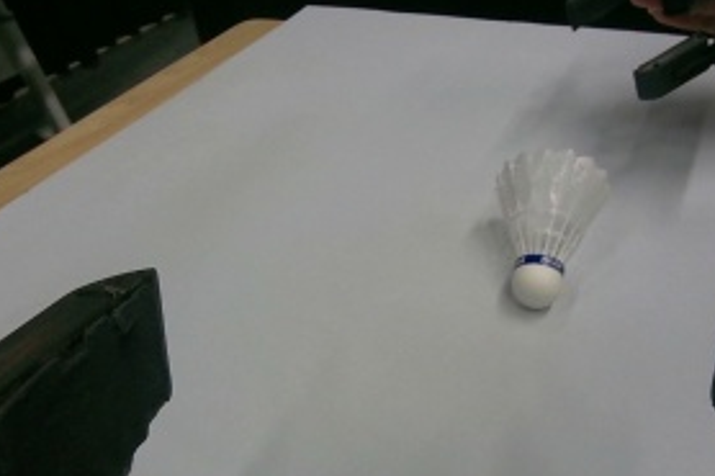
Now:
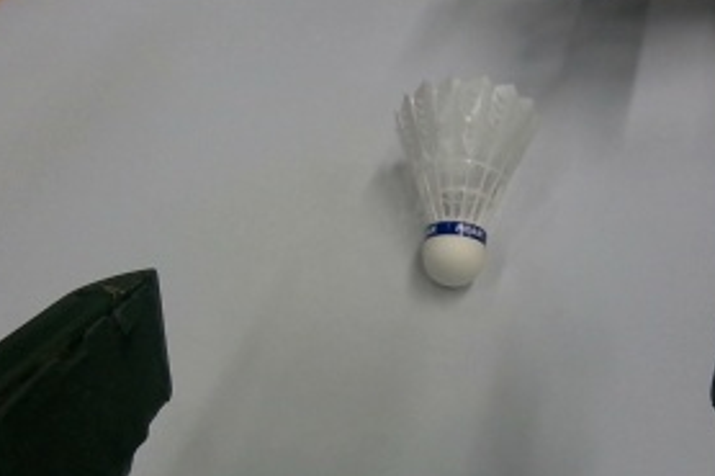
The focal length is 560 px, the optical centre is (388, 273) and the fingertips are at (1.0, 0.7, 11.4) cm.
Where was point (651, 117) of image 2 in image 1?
[705, 199]
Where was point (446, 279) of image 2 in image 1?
[530, 301]
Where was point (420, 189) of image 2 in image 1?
[512, 233]
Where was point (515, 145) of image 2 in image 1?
[591, 204]
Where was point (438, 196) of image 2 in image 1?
[527, 236]
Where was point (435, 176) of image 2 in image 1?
[526, 220]
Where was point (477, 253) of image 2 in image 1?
[556, 281]
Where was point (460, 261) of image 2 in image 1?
[543, 285]
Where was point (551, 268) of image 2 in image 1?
[617, 304]
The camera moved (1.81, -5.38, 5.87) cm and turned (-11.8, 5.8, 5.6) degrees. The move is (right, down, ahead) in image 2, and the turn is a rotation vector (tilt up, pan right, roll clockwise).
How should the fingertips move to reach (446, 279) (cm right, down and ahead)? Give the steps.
In image 1: (530, 301)
Lens distortion: small
Corrected for the turn = (530, 301) rotated by (11.8, -5.8, -5.6) degrees = (469, 174)
Disparity in y = 174 − 279 = -105 px
Pixels from centre = 174 − 273 = -99 px
Depth = (focal length × move down − pixels from centre × move ahead) ÷ disparity = (560 × (-5.38) − (-99) × 5.87) ÷ (-105) = (-3012.8 − (-581.13)) ÷ (-105) = -2431.67 ÷ (-105) = 23.2 cm
Right of the camera = (x − centre x) × depth ÷ focal length = (446 − 388) × 23.2 ÷ 560 = 2.4 cm
Down from the camera = (y − centre y) × depth ÷ focal length = (279 − 273) × 23.2 ÷ 560 = 0.2 cm
Offset = (right, down, depth) − fingertips = (2.4, 0.2, 23.2) − (1.0, 0.7, 11.4) = (1.4, -0.5, 11.8) cm
Is that point where the fingertips would close? no
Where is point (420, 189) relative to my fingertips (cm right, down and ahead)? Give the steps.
In image 1: (512, 233)
Lens distortion: small
Corrected for the turn = (512, 233) rotated by (11.8, -5.8, -5.6) degrees = (447, 106)
Disparity in y = 106 − 189 = -83 px
Pixels from centre = 106 − 273 = -167 px
Depth = (focal length × move down − pixels from centre × move ahead) ÷ disparity = (560 × (-5.38) − (-167) × 5.87) ÷ (-83) = (-3012.8 − (-980.29)) ÷ (-83) = -2032.51 ÷ (-83) = 24.5 cm
Right of the camera = (x − centre x) × depth ÷ focal length = (420 − 388) × 24.5 ÷ 560 = 1.4 cm
Down from the camera = (y − centre y) × depth ÷ focal length = (189 − 273) × 24.5 ÷ 560 = -3.7 cm
Offset = (right, down, depth) − fingertips = (1.4, -3.7, 24.5) − (1.0, 0.7, 11.4) = (0.4, -4.4, 13.1) cm
Is that point where the fingertips would close? no
